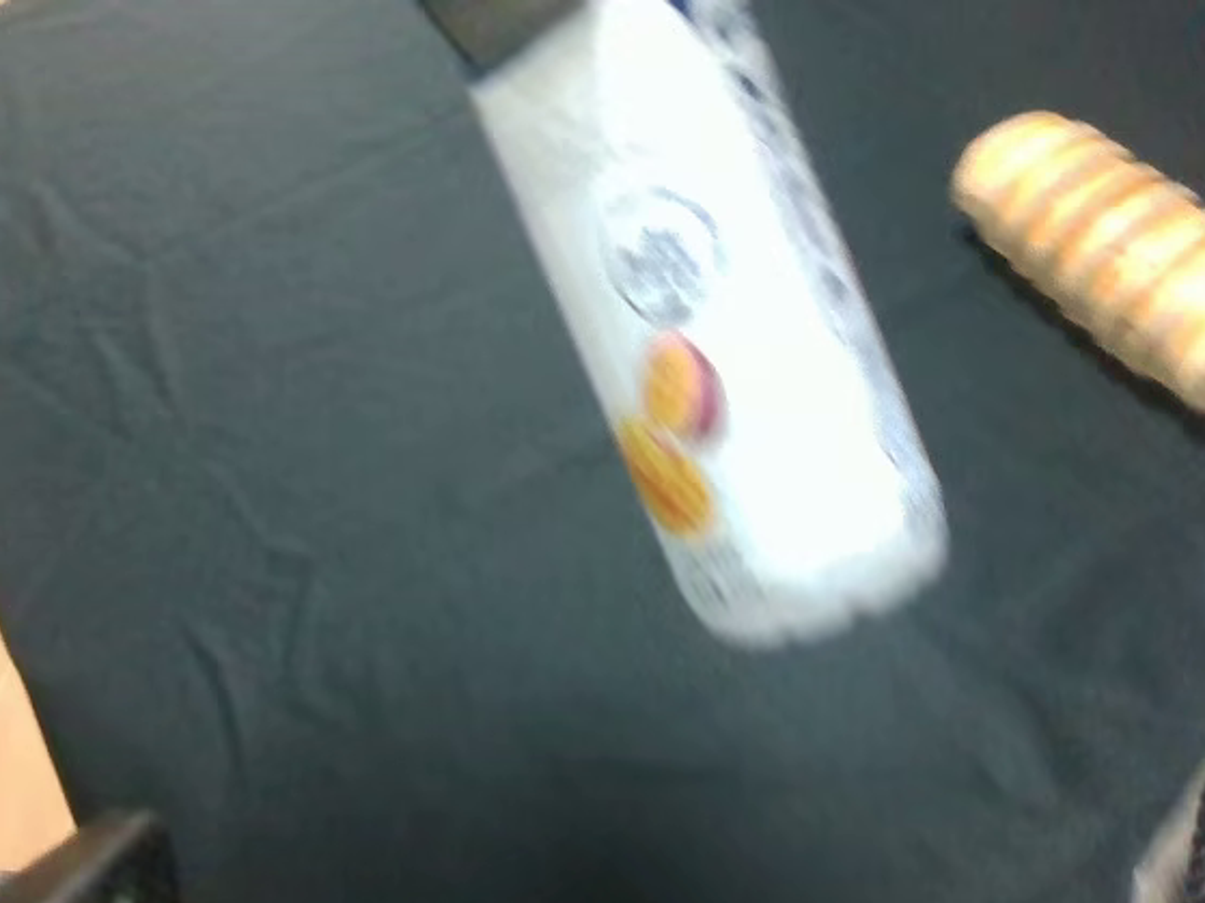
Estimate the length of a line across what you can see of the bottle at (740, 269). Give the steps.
Real size ≈ 4.6 cm
Edge pixels: (577, 340), (834, 230)
Apparent size = √((834 − 577)² + (340 − 230)²) = 280 px
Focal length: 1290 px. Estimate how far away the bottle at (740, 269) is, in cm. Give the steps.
Distance = focal length × real size / apparent size = 1290 × 4.6 / 280 = 21.2 cm
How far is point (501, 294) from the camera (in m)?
0.524
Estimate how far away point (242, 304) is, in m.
0.532
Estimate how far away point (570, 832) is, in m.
0.388
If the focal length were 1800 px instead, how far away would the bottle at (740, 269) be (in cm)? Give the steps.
Distance = focal length × real size / apparent size = 1800 × 4.6 / 280 = 29.6 cm
